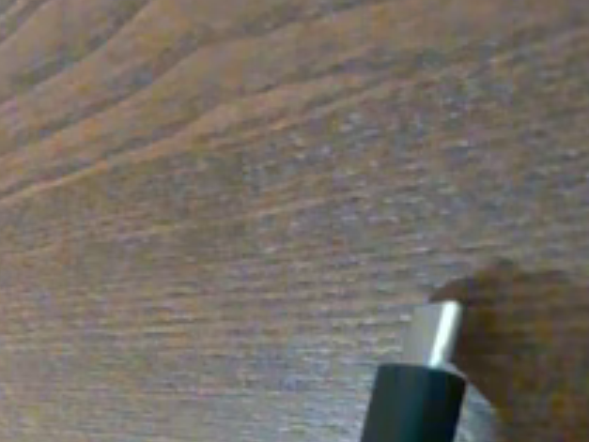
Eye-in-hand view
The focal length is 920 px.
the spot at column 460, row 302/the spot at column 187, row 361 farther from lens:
spot at column 187, row 361
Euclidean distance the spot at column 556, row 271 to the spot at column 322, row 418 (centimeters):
3.8
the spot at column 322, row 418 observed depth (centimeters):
10.9
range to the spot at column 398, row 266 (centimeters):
9.7
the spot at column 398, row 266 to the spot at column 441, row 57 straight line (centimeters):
2.2
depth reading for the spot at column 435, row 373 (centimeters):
8.3
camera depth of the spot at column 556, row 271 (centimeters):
8.4
